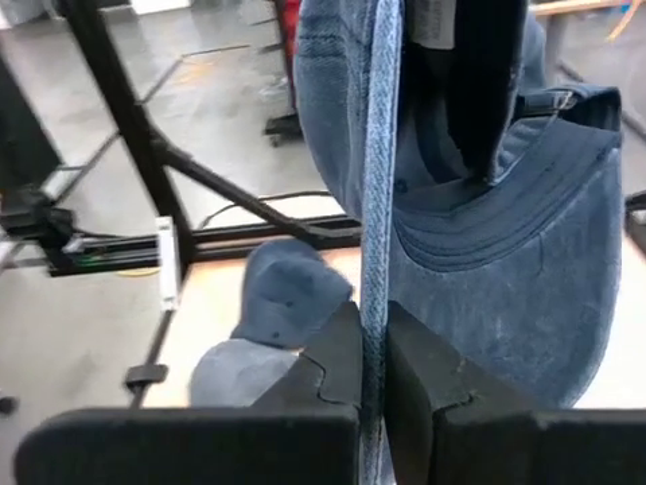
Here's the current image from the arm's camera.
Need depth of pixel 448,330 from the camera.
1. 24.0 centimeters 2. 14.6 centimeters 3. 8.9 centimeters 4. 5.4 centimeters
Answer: 2.
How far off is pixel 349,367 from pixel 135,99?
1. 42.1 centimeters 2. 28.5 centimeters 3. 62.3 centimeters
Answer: 3.
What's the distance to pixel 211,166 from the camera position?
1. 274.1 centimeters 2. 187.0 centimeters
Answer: 1.
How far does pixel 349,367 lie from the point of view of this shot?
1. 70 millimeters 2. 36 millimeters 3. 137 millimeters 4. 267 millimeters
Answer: 1.
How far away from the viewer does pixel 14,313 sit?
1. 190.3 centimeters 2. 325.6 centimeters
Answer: 1.
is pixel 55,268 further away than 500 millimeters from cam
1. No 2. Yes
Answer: 2.
